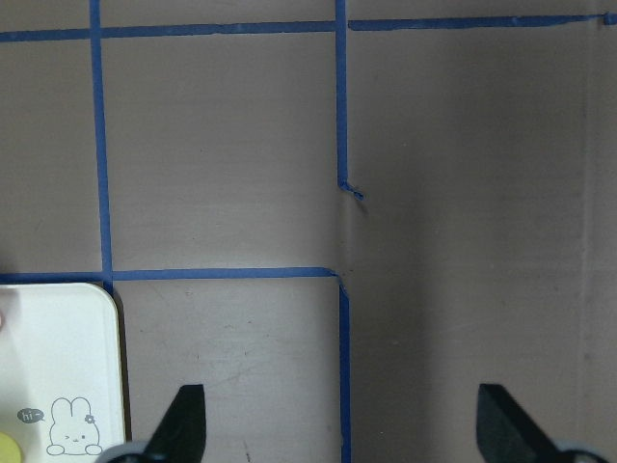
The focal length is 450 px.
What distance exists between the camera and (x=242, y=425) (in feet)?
1.524

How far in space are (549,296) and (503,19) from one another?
0.275 m

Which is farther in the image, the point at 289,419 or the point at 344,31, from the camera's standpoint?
the point at 289,419

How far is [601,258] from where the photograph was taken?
445 mm

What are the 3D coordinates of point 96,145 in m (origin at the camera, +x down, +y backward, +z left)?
(-0.088, -0.445, 0.213)

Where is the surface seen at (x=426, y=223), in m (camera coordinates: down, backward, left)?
(-0.010, -0.445, -0.115)

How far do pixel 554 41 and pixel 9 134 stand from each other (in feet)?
1.786

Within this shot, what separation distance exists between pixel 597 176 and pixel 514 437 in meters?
0.408

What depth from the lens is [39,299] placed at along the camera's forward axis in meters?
0.456

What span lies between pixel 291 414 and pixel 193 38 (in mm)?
390

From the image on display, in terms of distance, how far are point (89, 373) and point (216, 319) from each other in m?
0.144

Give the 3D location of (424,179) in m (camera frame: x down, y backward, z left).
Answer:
(-0.053, -0.442, -0.112)

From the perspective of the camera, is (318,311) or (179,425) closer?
(179,425)

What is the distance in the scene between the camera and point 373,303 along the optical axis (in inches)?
17.80

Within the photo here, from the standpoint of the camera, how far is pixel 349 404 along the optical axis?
18.13 inches

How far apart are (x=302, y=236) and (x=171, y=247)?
133 millimetres

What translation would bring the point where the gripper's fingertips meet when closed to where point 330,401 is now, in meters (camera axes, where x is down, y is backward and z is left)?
(0.116, -0.300, -0.007)

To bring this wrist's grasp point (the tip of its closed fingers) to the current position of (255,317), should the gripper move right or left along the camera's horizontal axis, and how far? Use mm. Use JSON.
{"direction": "left", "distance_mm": 68}

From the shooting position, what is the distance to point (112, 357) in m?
0.458

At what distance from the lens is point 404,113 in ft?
1.435

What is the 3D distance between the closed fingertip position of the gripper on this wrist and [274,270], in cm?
29.6

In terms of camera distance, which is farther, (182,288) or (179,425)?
(182,288)

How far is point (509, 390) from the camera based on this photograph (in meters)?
0.456

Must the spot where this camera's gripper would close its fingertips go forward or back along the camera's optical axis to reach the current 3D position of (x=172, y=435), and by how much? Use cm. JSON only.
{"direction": "back", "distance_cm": 4.6}

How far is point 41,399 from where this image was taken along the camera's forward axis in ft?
1.524
